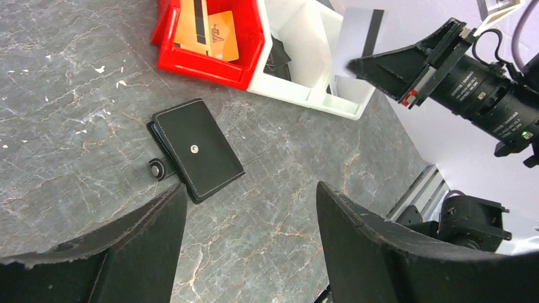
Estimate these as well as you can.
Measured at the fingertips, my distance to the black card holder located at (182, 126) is 198 mm.
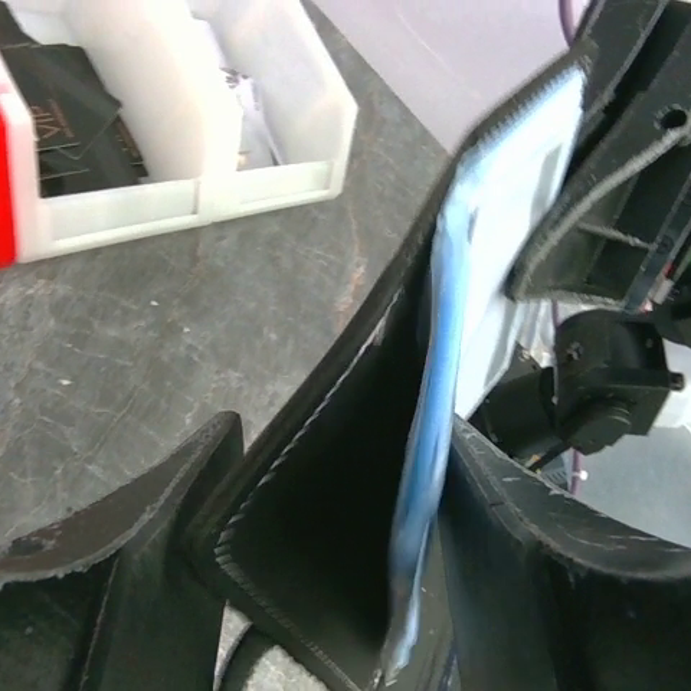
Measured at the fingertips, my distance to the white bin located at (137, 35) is 310 mm.
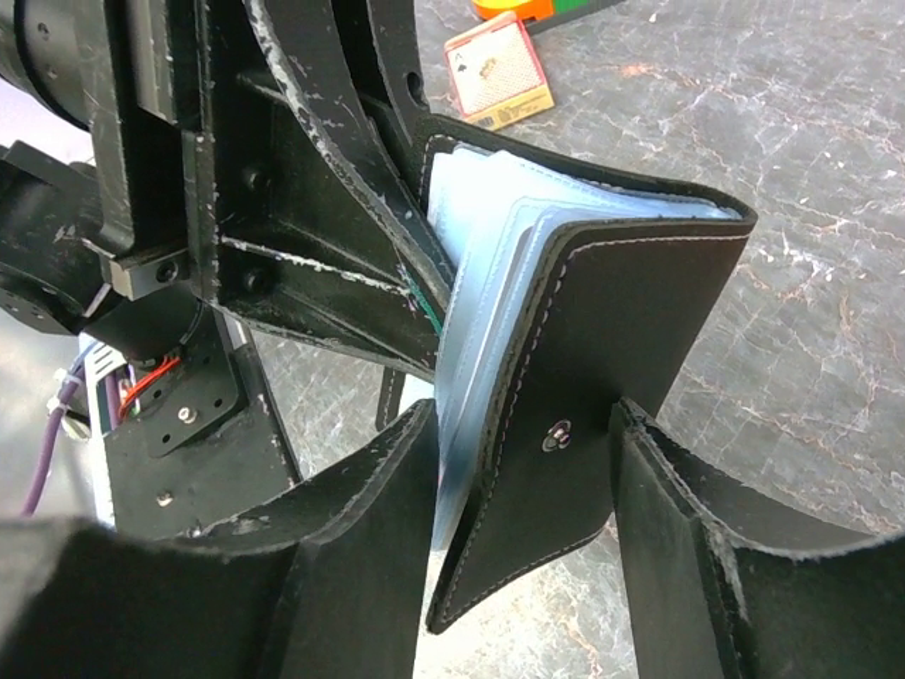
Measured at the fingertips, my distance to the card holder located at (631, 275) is 49 mm.
